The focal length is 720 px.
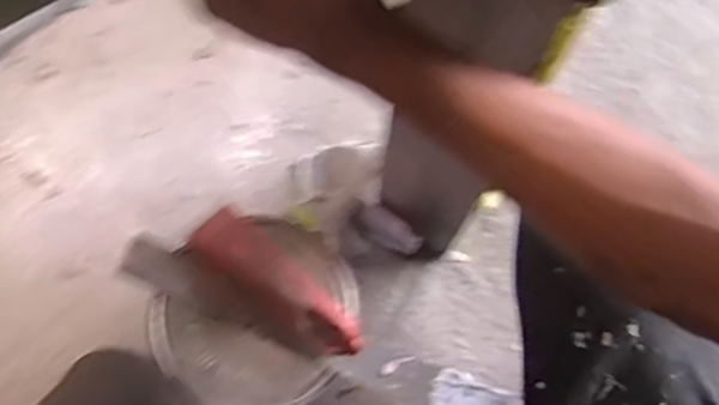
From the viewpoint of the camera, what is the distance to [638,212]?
1.187 feet

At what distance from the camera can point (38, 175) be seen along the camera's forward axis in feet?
2.746

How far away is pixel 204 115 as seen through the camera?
0.867m

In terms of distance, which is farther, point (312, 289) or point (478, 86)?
point (312, 289)

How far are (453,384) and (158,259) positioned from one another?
0.258 meters

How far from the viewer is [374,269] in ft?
2.644

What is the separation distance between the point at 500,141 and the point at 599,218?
2.53 inches

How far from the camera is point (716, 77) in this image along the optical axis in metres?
0.963

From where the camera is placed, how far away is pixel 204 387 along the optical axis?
0.573 metres

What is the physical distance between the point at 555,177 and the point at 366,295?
0.455m

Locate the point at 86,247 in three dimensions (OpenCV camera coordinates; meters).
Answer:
(-0.315, 0.052, 0.835)

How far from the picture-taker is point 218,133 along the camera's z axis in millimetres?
866

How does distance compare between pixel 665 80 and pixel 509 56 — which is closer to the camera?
pixel 509 56

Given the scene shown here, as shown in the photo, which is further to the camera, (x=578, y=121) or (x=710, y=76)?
(x=710, y=76)

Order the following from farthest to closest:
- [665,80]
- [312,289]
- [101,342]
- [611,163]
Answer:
1. [665,80]
2. [101,342]
3. [312,289]
4. [611,163]

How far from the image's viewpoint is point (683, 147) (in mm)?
926

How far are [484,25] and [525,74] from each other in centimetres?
3.4

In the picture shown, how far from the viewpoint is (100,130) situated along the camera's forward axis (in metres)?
0.852

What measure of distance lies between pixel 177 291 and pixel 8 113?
40.8 cm

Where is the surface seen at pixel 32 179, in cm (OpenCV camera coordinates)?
(-37.7, -2.7, 83.5)

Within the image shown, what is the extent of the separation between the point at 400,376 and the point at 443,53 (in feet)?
0.956

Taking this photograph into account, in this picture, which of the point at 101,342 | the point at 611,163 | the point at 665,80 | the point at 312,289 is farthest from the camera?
the point at 665,80

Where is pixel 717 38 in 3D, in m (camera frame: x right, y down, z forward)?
(0.485, -0.222, 0.980)
